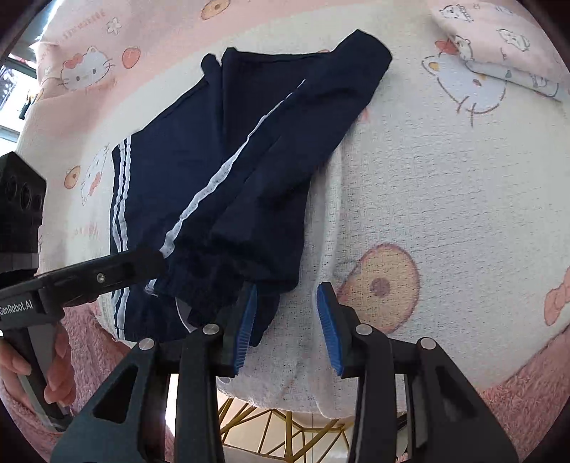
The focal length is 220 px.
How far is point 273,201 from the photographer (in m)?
0.137

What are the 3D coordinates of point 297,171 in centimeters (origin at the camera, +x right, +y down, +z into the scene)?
(0.7, -4.3, 13.8)

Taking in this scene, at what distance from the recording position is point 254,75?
18.2 cm

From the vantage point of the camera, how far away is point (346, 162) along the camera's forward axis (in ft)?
0.461

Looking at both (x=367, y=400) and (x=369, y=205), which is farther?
(x=369, y=205)

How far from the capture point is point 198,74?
22.5 centimetres

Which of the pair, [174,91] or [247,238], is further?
[174,91]

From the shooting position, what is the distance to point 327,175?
0.464 ft

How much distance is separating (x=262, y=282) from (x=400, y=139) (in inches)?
5.43

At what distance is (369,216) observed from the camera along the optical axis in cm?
13.2

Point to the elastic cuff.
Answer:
(221, 277)

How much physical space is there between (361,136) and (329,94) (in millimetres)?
51

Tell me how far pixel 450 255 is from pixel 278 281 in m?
0.116

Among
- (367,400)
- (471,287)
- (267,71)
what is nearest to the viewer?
(367,400)

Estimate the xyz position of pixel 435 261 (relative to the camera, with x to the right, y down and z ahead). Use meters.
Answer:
(0.096, 0.015, 0.117)

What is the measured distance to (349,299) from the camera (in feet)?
0.419

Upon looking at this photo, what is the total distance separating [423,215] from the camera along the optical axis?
0.120 m
